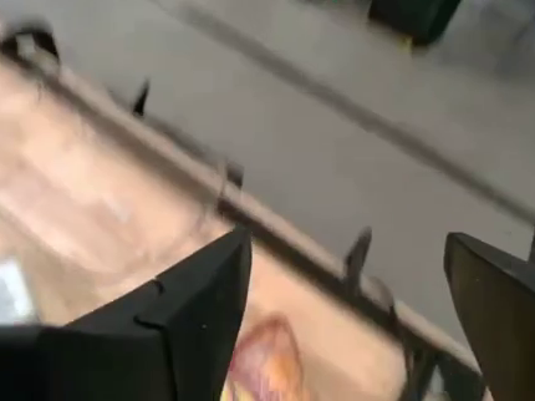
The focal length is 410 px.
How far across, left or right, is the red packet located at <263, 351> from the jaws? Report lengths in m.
left by 0.062 metres
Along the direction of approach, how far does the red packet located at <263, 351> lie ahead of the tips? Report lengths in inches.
8.8 inches
